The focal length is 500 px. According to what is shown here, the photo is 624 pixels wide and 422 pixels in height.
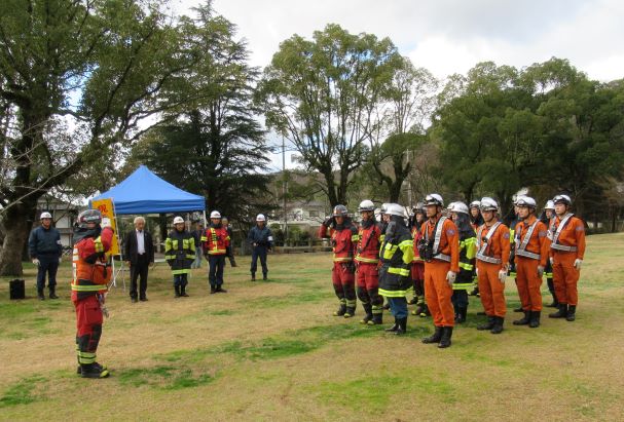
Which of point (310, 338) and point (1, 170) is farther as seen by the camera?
point (1, 170)

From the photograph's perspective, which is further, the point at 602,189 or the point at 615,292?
the point at 602,189

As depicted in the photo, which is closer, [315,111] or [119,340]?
[119,340]

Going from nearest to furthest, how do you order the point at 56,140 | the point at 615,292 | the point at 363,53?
the point at 615,292
the point at 56,140
the point at 363,53

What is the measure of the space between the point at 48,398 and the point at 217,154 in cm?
2876

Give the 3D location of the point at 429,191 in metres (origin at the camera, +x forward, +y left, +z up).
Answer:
(45.50, -10.63, 1.77)

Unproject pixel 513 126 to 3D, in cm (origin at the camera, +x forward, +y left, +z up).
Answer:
(3409, -1369, 573)

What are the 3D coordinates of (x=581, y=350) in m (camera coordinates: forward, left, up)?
(6.35, -3.41, -1.77)

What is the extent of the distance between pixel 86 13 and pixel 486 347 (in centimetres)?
1515

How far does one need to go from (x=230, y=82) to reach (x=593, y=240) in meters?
23.1

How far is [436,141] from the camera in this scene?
3691 cm

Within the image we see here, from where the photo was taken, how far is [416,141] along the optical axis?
3183 centimetres

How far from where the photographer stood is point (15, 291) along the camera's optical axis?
12.4 m

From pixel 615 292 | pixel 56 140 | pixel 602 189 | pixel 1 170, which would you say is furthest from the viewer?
pixel 602 189

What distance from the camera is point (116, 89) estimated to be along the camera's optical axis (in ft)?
52.9

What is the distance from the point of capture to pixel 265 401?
4930mm

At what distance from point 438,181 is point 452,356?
37.6 meters

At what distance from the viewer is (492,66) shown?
3716cm

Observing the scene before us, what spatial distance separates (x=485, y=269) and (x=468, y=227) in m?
0.88

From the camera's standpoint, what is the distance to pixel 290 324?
28.2ft

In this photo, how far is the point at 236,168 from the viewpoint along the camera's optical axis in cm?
3341

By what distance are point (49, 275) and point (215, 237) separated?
4180 millimetres

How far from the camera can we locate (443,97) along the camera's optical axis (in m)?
35.6
